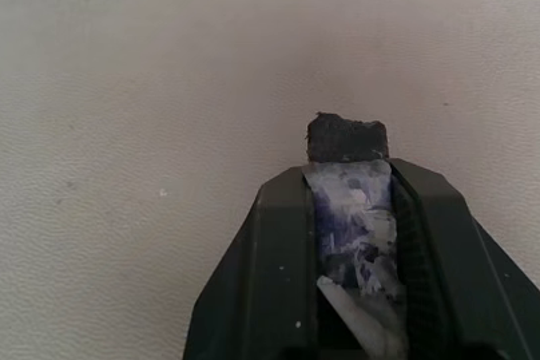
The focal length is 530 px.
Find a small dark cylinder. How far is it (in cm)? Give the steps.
Location: (349, 139)
Edges: (306, 137), (386, 137)
Span in the image = 386 - 306 = 80 px
True span ≈ 1.4 cm
Depth = focal length · true span / span in the image = 530 · 1.4 / 80 = 9.3 cm
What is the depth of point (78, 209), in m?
0.110
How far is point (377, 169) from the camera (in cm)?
8.8
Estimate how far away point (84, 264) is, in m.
0.103
